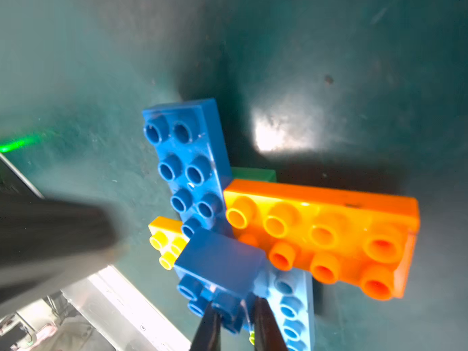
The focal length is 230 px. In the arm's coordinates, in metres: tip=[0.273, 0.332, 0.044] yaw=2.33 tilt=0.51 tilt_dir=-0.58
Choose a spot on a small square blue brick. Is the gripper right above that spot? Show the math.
Small square blue brick: pixel (220, 262)
Spot straight below the gripper: (266, 244)
Gap right in the image ≈ -0.006 m
Gap up in the image ≈ 0.025 m (measured in the arm's xy plane; from this camera angle, the point appears below the landing spot)
Image right, in the arm's axes = (cos(yaw), sin(yaw)) = (cos(2.33), sin(2.33)) = (-0.688, 0.725)
Image up, in the arm's axes = (-sin(yaw), cos(yaw)) = (-0.725, -0.688)
Move = gap right × image right + gap up × image up = -0.006 × (-0.688, 0.725) + 0.025 × (-0.725, -0.688) = (-0.014, -0.022) m
Target = tip + move = (0.273, 0.332) + (-0.014, -0.022) = (0.259, 0.310) m
Length of the move = √((-0.014)² + (-0.022)²) = 0.026 m
Lined up (within 0.02 m)? 0.026 ≥ 0.02, so no
